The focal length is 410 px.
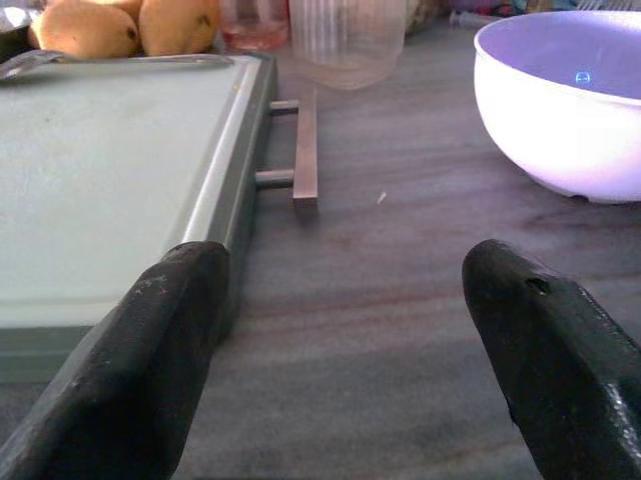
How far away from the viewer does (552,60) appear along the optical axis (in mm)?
226

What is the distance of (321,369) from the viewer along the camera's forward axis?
0.436 ft

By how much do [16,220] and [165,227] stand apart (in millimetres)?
65

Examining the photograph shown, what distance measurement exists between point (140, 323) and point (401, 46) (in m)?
0.324

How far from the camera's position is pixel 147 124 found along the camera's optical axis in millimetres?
235

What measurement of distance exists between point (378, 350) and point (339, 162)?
0.125 metres

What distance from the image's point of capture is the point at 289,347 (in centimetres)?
14.0

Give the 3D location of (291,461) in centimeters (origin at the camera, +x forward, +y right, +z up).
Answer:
(11.2, -0.9, -6.2)

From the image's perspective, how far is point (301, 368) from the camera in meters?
0.133

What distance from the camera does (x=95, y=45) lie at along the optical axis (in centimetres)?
33.4

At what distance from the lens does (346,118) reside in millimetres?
276

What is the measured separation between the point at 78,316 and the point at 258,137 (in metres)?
0.134

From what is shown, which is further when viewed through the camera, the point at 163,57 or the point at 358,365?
the point at 163,57

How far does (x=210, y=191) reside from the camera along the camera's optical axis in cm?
17.6

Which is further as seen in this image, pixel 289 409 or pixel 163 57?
pixel 163 57

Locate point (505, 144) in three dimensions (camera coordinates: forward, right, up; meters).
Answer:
(0.194, 0.088, 0.045)

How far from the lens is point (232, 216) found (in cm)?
16.7

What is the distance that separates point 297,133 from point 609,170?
16.1cm

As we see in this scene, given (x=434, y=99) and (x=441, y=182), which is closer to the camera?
(x=441, y=182)

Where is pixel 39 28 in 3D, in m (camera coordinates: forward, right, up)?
(0.354, -0.250, 0.186)

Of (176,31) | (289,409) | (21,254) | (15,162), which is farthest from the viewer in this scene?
(176,31)

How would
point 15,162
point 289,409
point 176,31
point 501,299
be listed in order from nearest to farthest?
point 501,299
point 289,409
point 15,162
point 176,31
